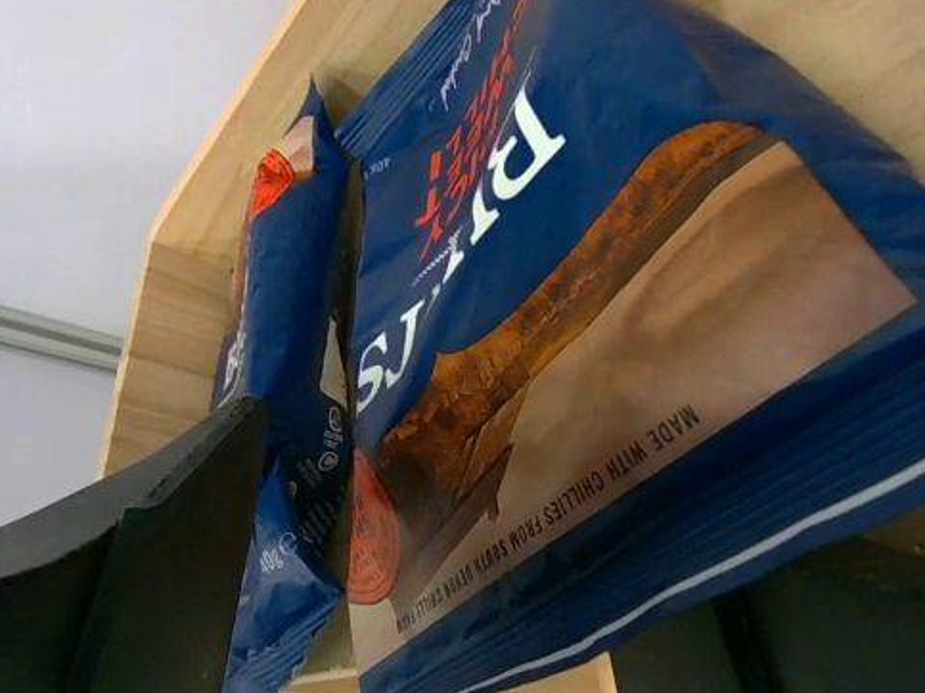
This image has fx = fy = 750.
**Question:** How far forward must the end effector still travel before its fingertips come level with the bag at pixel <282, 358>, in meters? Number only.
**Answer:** 0.048

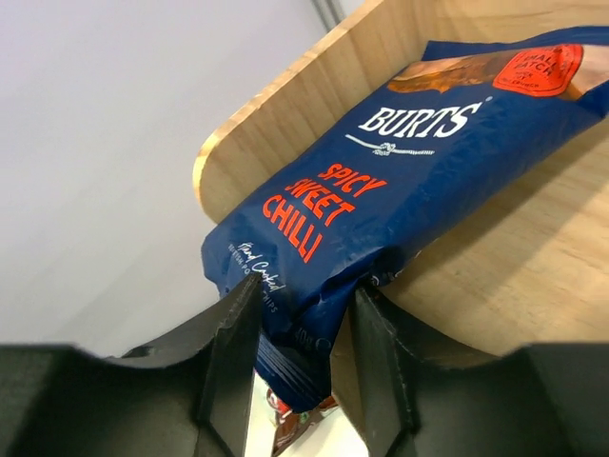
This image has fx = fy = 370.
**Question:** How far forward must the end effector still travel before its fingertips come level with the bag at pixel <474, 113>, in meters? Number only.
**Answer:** 0.043

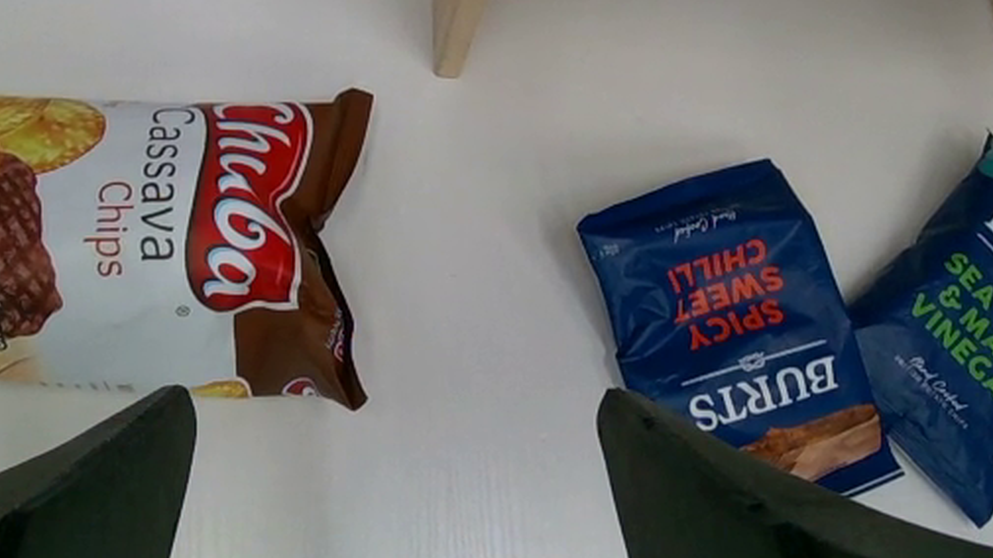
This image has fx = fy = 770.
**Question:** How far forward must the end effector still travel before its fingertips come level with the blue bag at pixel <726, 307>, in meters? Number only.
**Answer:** 0.179

